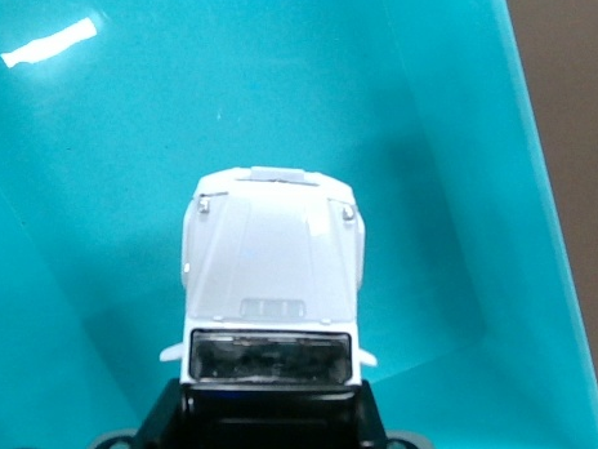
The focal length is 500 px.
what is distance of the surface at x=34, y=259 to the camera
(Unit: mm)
~269mm
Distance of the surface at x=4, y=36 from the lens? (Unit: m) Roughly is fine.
~0.24m
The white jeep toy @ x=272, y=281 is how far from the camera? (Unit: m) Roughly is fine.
~0.13m
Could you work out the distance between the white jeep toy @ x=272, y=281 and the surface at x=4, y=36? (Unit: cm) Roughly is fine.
~20cm
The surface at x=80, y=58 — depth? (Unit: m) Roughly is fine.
~0.25m
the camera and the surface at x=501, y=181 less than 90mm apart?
No
